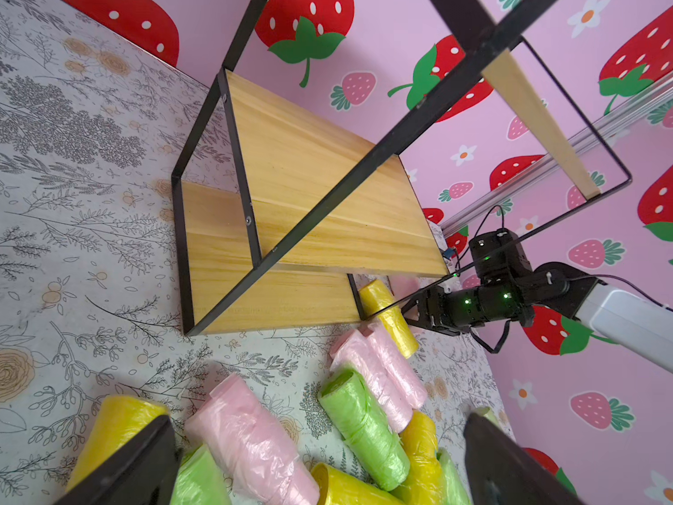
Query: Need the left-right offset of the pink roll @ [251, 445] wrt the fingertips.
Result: Left 6.8cm
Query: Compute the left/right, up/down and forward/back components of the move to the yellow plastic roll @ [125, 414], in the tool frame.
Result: Left 15.4cm, down 11.8cm, forward 9.3cm
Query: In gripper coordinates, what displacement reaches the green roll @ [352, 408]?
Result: Right 3.3cm, down 23.5cm, forward 18.7cm
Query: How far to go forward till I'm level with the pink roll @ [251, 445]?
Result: 10.9cm
